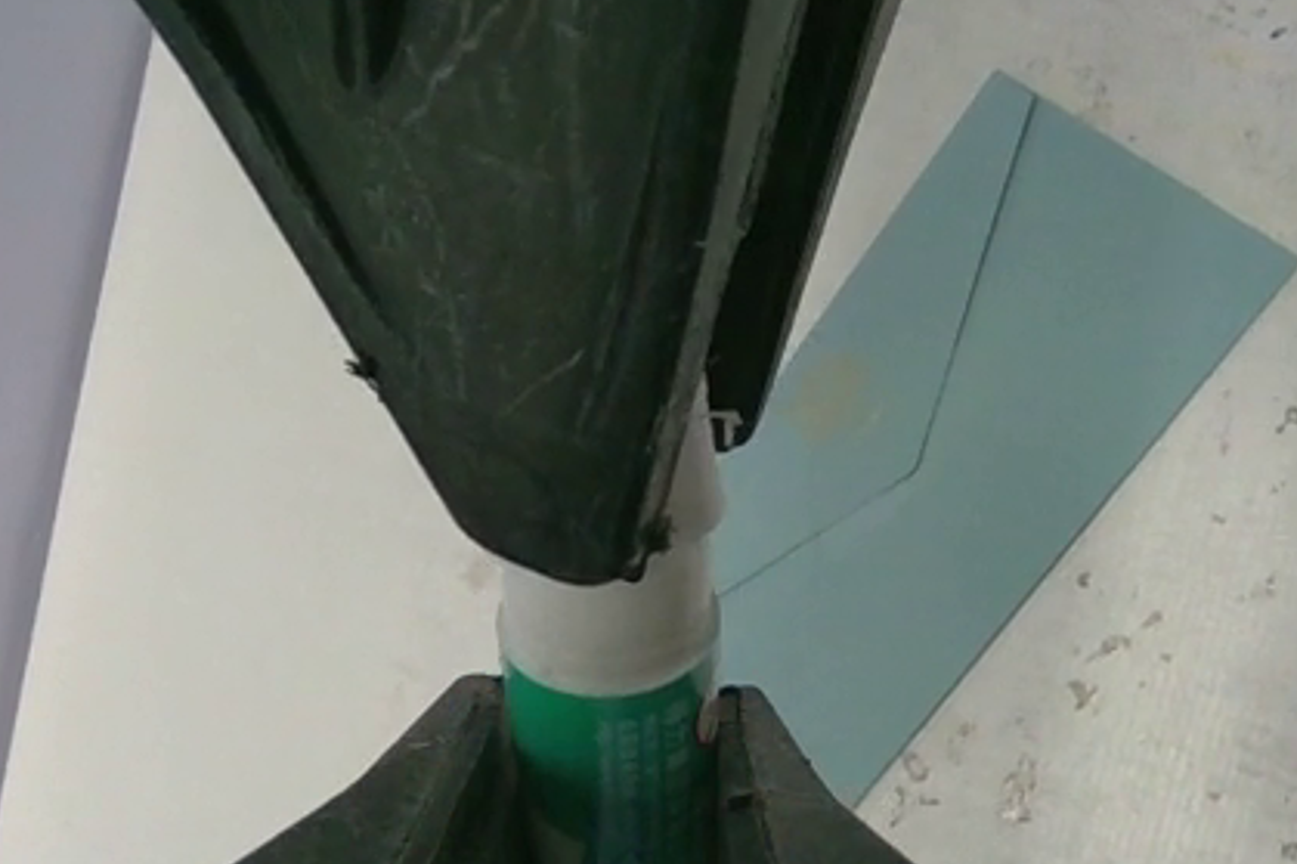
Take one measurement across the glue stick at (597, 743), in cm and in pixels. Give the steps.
Physical size ≈ 1.7 cm
Edge pixels: (513, 742), (705, 745)
Size in pixels = √((705 − 513)² + (745 − 742)²) = 192 px
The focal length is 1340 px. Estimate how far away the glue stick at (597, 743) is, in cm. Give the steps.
Distance = focal length × physical size / size in pixels = 1340 × 1.7 / 192 = 11.9 cm
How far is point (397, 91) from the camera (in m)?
0.08
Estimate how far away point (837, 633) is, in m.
0.43
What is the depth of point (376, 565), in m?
0.53
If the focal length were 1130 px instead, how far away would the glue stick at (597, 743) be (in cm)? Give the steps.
Distance = focal length × physical size / size in pixels = 1130 × 1.7 / 192 = 10.0 cm
